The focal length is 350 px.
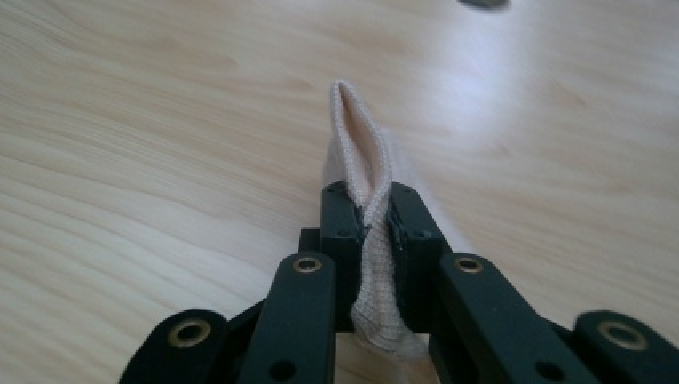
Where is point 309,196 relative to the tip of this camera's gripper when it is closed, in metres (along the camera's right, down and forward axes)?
(-0.023, -0.004, 0.054)

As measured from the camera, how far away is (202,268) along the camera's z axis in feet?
0.470

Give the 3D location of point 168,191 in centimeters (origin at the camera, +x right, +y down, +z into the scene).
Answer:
(-7.9, 0.0, 16.1)

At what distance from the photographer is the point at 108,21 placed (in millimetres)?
223

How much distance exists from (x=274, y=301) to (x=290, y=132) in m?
0.135

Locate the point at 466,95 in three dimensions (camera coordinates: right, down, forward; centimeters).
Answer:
(7.9, -6.0, 21.6)

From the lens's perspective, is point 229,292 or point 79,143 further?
point 79,143

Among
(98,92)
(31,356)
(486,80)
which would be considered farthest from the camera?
(486,80)

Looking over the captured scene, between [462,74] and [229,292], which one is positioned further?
[462,74]

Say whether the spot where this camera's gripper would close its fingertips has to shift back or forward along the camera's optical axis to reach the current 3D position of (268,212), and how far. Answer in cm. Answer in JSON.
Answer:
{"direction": "forward", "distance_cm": 4.7}

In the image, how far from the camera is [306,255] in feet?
0.254

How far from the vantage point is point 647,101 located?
0.229 meters

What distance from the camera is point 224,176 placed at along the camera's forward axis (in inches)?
6.61

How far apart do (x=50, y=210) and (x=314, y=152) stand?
0.396 ft

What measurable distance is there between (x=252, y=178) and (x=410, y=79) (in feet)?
0.392

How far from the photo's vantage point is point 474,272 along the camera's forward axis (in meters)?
0.072

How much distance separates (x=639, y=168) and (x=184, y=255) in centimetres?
24.3

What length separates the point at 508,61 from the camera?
0.238 meters

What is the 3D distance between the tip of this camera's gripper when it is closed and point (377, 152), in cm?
2.4

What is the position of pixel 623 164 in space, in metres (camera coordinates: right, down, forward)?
(0.162, -0.016, 0.196)

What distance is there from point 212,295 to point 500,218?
0.444 feet

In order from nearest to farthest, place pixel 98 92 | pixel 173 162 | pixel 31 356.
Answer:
pixel 31 356
pixel 173 162
pixel 98 92

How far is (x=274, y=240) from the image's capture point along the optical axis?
0.152 meters

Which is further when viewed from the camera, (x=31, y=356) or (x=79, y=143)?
(x=79, y=143)

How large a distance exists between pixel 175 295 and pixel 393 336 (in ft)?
0.308

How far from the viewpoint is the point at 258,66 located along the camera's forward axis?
0.699 feet

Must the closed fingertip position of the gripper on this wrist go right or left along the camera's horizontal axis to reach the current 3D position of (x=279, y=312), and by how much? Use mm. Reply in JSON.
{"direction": "left", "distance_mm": 19}
